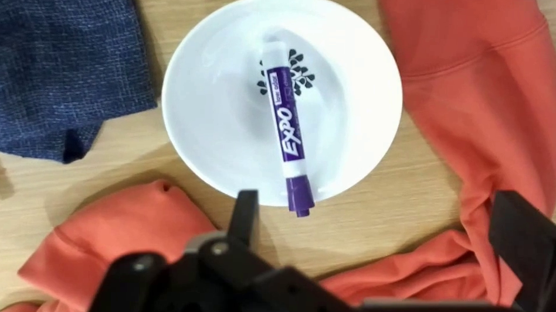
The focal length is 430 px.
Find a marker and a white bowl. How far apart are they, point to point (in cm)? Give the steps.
Marker: at (277, 72), depth ≈ 29.0 cm
White bowl: at (345, 72), depth ≈ 30.2 cm
Offset in the image plane ≈ 4.7 cm
Depth offset = 30.2 - 29.0 = 1.2 cm
Total distance = √(offset in the image plane² + depth offset²) = √(4.7² + 1.2²) = 4.9 cm
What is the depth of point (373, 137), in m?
0.292
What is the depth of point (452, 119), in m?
0.319
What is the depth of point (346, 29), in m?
0.255
